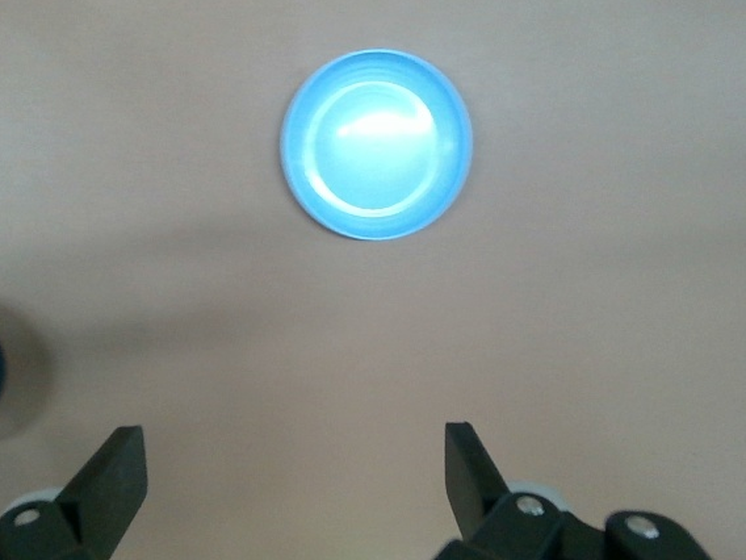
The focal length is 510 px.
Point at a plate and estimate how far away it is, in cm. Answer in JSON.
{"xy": [376, 129], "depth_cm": 54.5}
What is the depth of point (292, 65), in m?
0.537
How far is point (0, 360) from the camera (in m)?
0.561
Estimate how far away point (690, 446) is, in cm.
63.5
